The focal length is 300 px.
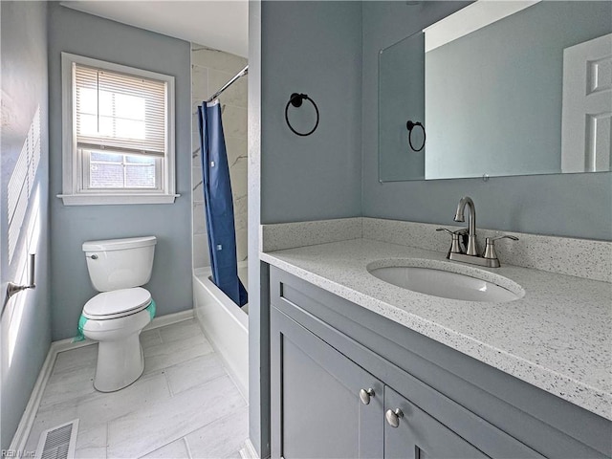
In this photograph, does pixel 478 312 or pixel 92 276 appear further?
pixel 92 276

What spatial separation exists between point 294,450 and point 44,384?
1666 millimetres

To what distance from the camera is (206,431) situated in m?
1.46

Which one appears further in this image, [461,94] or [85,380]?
[85,380]

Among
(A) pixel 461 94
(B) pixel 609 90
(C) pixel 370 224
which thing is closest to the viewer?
(B) pixel 609 90

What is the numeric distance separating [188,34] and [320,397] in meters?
2.79

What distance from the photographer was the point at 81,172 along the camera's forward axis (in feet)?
7.18

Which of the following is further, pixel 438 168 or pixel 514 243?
pixel 438 168

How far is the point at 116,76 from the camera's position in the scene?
2283 mm

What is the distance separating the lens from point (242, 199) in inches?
113

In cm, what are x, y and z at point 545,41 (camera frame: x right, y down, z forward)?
(75, -59, 93)

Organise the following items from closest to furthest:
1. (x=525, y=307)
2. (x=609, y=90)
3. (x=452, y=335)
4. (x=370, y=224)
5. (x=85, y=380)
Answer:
(x=452, y=335), (x=525, y=307), (x=609, y=90), (x=370, y=224), (x=85, y=380)

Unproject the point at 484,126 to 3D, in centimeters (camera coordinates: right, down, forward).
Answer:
(66, -38, 109)

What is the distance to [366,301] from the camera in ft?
2.27

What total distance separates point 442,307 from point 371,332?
187 millimetres

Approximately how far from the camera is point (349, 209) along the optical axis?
4.90 feet

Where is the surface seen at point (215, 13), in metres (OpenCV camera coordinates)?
(-0.65, -1.56, 2.13)

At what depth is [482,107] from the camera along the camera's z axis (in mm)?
1093

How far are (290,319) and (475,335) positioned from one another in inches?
26.0

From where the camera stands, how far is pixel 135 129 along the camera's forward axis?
2.38 metres

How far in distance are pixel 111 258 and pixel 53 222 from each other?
46 cm

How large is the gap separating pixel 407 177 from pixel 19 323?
1.92 metres

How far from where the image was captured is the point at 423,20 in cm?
124
